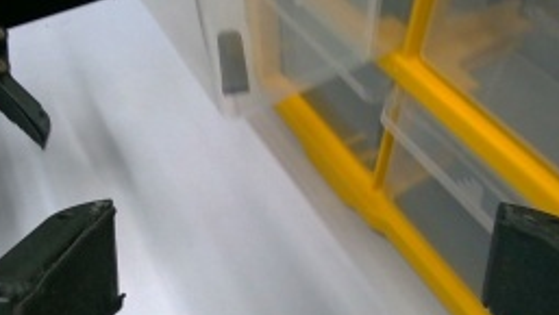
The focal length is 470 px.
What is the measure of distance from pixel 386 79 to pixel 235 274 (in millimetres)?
140

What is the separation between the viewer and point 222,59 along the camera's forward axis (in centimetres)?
17.2

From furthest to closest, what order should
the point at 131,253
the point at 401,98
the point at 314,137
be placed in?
the point at 314,137 > the point at 131,253 > the point at 401,98

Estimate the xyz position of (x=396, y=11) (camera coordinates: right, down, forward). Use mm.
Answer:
(48, -60, 202)

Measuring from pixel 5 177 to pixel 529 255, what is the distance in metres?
0.342

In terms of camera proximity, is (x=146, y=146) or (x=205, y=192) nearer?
(x=205, y=192)

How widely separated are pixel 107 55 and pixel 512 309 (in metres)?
0.399

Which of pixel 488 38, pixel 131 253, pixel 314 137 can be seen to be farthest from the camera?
pixel 314 137

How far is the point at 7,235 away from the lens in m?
0.295

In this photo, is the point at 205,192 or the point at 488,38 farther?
the point at 205,192

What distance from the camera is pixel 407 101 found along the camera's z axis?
215mm

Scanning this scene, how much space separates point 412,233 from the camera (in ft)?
0.879

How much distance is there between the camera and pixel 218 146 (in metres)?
0.345

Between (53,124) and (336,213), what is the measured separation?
0.228m

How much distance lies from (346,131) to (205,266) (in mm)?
122

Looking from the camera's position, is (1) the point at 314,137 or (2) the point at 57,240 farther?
(1) the point at 314,137

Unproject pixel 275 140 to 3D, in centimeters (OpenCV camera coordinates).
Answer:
(-0.4, -1.2, 34.9)

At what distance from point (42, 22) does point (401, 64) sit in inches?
14.94

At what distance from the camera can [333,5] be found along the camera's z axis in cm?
18.0

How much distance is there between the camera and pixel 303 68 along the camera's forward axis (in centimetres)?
19.2

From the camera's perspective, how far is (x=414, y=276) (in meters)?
0.276

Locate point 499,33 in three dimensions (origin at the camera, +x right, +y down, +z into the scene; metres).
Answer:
(0.076, -0.043, 0.172)

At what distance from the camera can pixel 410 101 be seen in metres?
0.214
